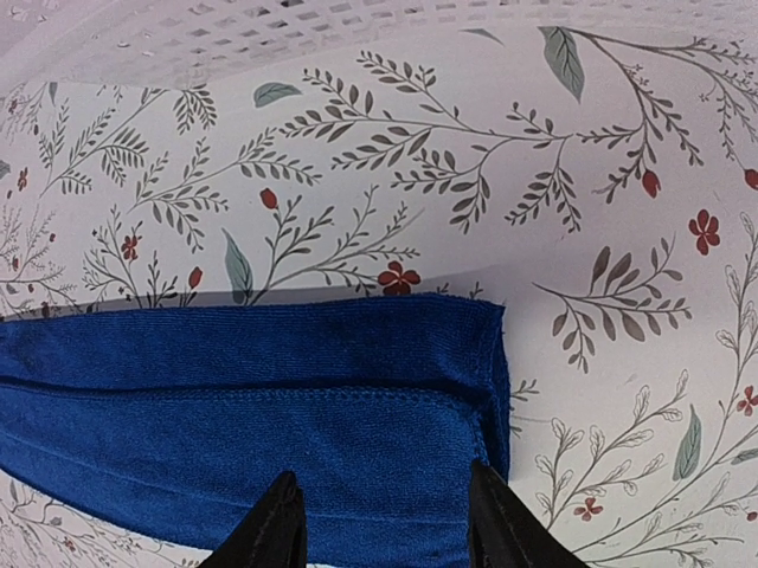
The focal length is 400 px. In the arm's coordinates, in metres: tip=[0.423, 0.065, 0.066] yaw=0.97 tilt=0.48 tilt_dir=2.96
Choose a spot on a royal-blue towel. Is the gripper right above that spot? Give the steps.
Royal-blue towel: pixel (159, 419)
Spot straight below the gripper: (413, 420)
Error right in the image: about -0.123 m
Error up in the image: about -0.013 m
Image right, in the arm's axes = (cos(yaw), sin(yaw)) = (cos(0.97), sin(0.97)) = (0.565, 0.825)
Image up, in the arm's axes = (-sin(yaw), cos(yaw)) = (-0.825, 0.565)
Move = error right * image right + error up * image up = -0.123 * (0.565, 0.825) + (-0.013) * (-0.825, 0.565) = (-0.059, -0.109) m
New position = tip + move = (0.423, 0.065) + (-0.059, -0.109) = (0.364, -0.044) m
Length of the move = sqrt((-0.059)^2 + (-0.109)^2) = 0.124 m
Lined up (within 0.02 m)? 0.124 >= 0.02, so no
